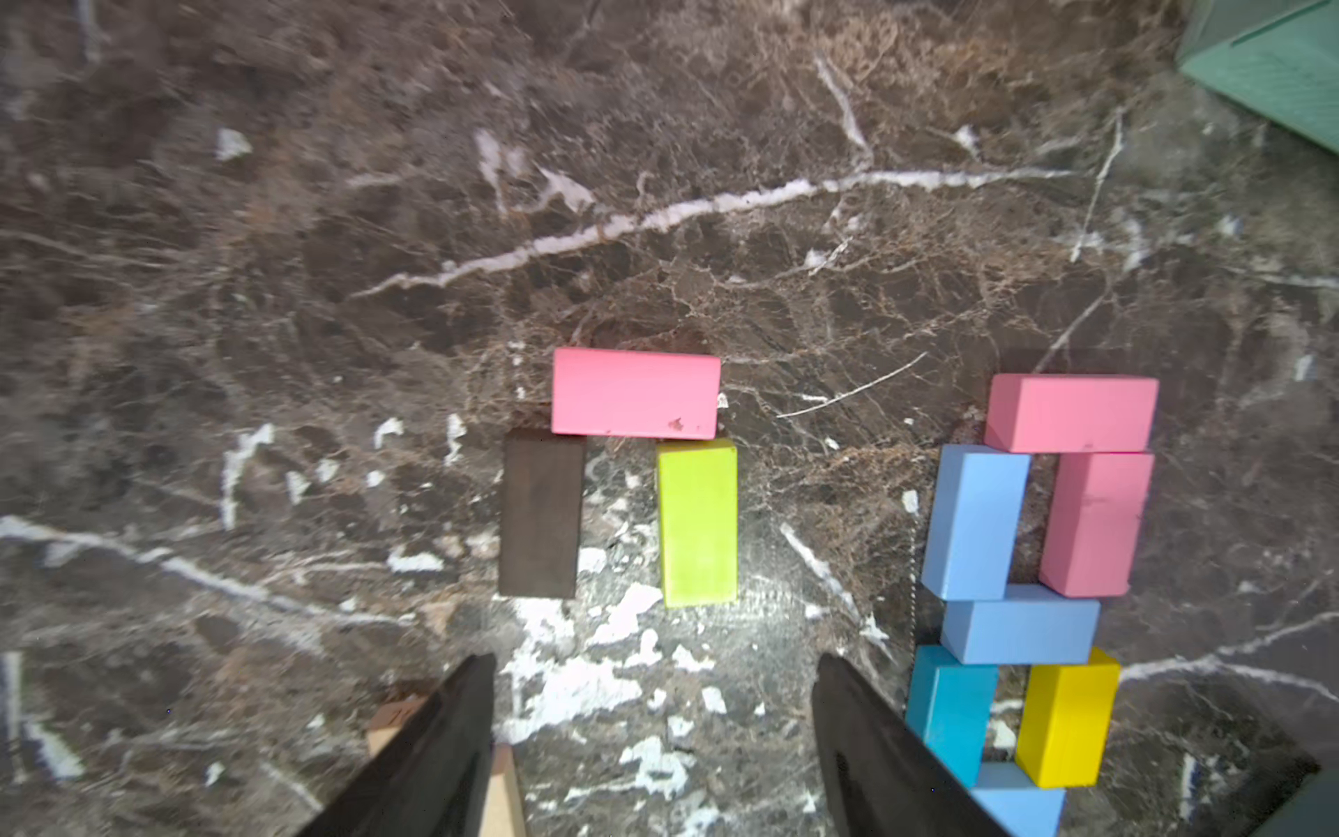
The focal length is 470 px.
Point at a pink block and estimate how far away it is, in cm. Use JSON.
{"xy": [621, 393], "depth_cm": 17.0}
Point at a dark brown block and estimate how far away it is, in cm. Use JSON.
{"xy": [541, 457], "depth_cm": 17.1}
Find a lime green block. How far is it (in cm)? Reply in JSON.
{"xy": [699, 466], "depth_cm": 17.7}
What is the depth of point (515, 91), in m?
0.16
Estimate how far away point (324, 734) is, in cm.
19.7
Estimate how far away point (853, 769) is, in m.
0.08
